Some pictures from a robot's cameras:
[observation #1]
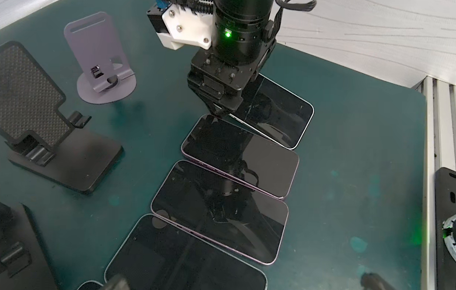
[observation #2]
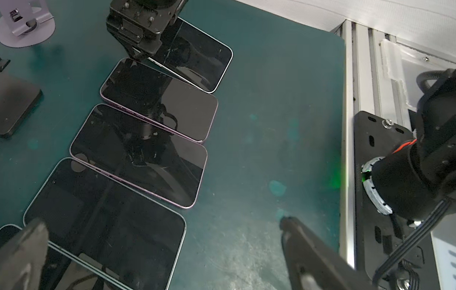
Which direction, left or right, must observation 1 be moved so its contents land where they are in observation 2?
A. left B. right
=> A
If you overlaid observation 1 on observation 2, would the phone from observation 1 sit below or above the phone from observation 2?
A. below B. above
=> A
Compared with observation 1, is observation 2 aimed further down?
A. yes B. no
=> A
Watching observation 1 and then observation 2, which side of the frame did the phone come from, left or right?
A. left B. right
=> B
